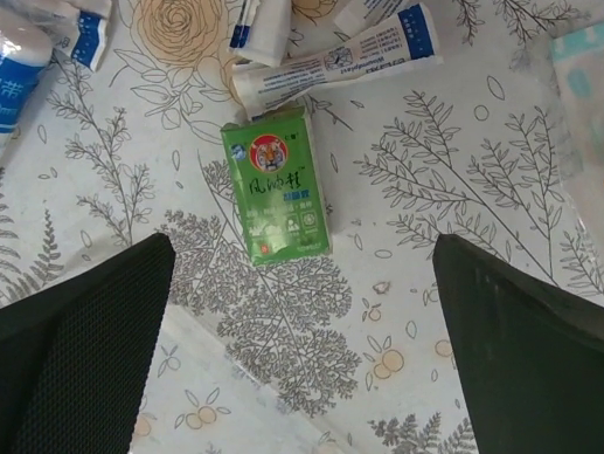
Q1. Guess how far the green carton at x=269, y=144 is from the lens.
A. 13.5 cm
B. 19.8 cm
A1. B

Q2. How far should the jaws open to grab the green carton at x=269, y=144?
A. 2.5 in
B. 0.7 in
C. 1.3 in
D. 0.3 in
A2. C

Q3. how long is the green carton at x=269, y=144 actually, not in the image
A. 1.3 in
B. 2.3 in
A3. B

